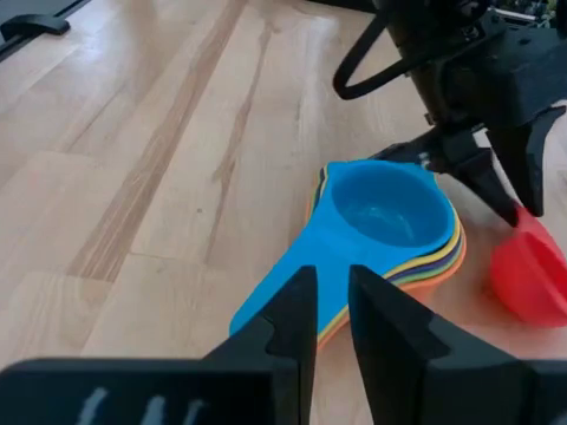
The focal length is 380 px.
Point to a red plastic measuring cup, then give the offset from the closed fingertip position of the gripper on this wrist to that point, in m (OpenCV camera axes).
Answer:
(539, 283), offset (0.127, 0.020, 0.096)

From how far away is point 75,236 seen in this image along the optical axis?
0.227 m

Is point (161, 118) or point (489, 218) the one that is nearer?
point (489, 218)

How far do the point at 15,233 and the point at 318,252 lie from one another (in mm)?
181

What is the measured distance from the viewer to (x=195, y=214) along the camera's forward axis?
25.3 cm

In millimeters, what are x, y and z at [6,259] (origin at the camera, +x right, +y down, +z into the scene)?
(-151, 25, 211)

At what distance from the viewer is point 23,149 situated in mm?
274

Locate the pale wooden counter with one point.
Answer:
(91, 177)

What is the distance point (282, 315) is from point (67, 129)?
29.1cm

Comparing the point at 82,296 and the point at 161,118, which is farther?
the point at 161,118

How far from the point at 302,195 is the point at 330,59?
0.812 feet

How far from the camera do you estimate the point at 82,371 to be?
0.117 ft

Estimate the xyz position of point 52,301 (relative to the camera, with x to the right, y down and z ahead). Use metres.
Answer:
(-0.118, 0.046, 0.197)

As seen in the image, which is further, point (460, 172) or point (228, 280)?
point (460, 172)

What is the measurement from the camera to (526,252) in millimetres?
221

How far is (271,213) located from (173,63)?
0.227m

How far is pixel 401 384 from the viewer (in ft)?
0.216

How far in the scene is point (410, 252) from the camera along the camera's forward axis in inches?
6.46

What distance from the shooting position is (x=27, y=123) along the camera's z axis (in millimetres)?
295
